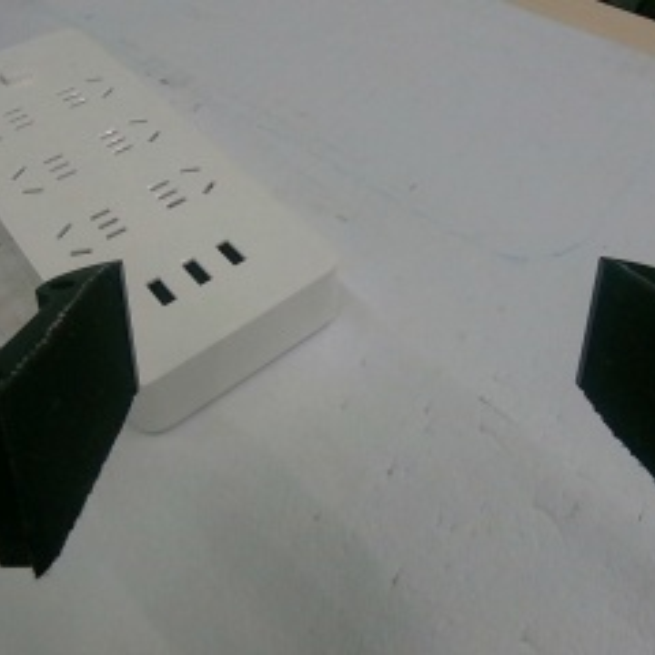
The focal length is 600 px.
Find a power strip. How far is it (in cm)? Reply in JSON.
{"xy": [99, 176], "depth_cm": 23.2}
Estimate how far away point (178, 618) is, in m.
0.164
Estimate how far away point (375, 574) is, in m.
0.171
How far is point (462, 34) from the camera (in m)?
0.357
